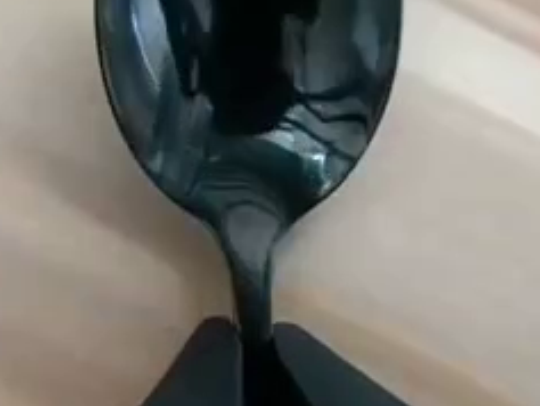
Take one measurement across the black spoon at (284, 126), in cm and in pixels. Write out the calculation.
Real span ≈ 3.4 cm
Edge pixels: (119, 126), (374, 126)
Span in pixels = 374 - 119 = 255 px
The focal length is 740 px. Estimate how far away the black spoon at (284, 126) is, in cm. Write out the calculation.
Distance from the camera = focal length × real span / span in pixels = 740 × 3.4 / 255 = 9.9 cm
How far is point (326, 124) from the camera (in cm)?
9.7
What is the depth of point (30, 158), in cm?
11.5
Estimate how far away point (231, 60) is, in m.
0.095
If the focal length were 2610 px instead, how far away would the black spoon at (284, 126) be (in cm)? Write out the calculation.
Distance from the camera = focal length × real span / span in pixels = 2610 × 3.4 / 255 = 34.8 cm
